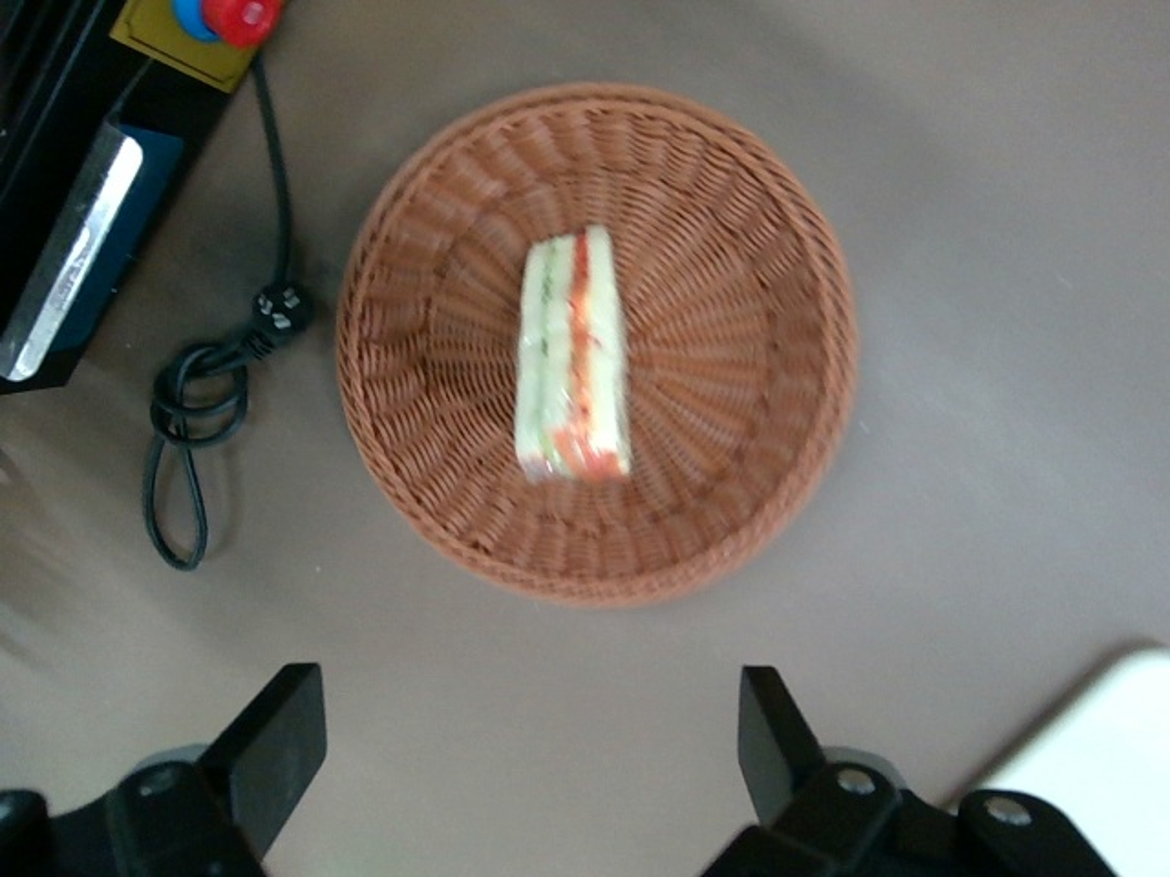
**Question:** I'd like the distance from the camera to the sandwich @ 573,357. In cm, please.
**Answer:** roughly 35.3 centimeters

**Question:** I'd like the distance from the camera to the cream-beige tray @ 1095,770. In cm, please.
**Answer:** roughly 47.3 centimeters

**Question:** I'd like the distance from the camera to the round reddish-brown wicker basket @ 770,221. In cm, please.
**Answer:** roughly 38.6 centimeters

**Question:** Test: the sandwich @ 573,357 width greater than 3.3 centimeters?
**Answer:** yes

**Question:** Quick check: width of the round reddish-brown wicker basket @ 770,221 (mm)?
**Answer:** roughly 290 millimeters

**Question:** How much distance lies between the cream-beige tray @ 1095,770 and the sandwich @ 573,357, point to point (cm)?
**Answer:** roughly 45.1 centimeters

